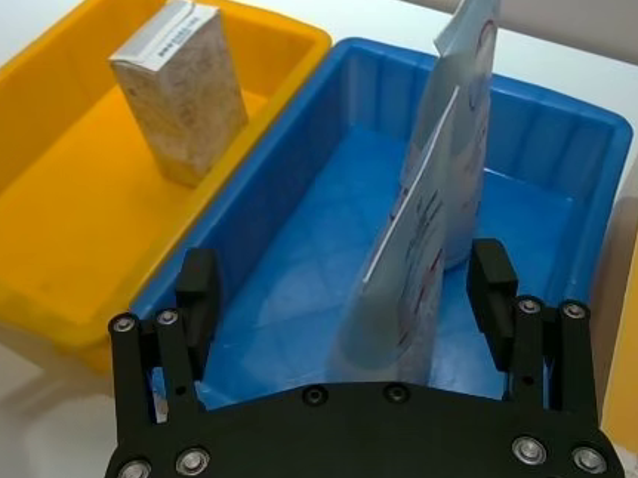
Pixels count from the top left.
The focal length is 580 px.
**What's the distance from my viewpoint to the blue bin at <289, 246>? In inches, please.**
approx. 14.0 inches

**i need the depth for the speckled beige carton at <182, 91>
In inches, please.**
approx. 12.0 inches

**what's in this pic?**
A black two-finger gripper is over a blue bin holding pale upright pouches, next to a yellow bin with a mottled beige box in it.

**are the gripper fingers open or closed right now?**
The gripper fingers are open, spread wide apart.

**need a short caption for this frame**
Gripper over pouches in a blue bin

